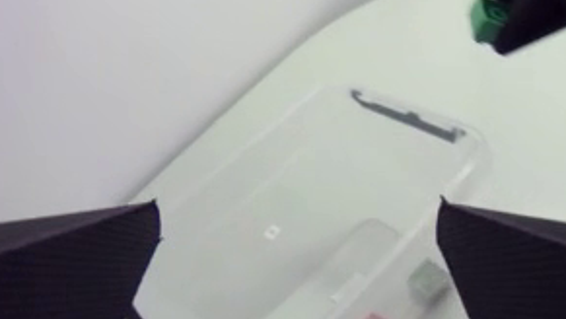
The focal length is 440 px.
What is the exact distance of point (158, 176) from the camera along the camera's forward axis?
0.74 metres

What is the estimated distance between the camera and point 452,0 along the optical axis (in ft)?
2.60

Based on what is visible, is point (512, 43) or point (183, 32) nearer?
point (512, 43)

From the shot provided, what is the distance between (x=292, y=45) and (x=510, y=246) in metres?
0.84

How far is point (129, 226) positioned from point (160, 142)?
2.156ft

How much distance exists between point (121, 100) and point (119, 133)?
0.05 metres

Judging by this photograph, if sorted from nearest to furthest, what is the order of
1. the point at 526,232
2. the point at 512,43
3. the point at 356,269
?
the point at 526,232 → the point at 512,43 → the point at 356,269

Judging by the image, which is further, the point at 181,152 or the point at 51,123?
the point at 181,152

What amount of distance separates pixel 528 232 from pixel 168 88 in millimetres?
692

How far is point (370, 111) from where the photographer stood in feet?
1.33

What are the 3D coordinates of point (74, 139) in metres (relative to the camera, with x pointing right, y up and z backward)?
(-0.312, 0.023, -0.609)

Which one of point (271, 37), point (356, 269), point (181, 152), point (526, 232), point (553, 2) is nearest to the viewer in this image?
point (526, 232)

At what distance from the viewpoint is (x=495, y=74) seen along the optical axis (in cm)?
60.5

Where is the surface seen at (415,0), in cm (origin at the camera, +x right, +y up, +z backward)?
(27.6, 32.5, -84.4)

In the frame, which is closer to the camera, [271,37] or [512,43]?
[512,43]

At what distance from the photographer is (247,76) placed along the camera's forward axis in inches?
32.12

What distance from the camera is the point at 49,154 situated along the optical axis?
1.927 feet

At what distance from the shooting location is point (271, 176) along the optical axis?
41.7 cm

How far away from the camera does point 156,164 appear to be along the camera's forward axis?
73.0 centimetres

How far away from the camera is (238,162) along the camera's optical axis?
1.294 ft

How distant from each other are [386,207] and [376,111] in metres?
0.16

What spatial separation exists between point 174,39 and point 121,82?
0.11 meters

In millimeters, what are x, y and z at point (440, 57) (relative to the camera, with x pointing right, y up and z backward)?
(261, 165, -682)
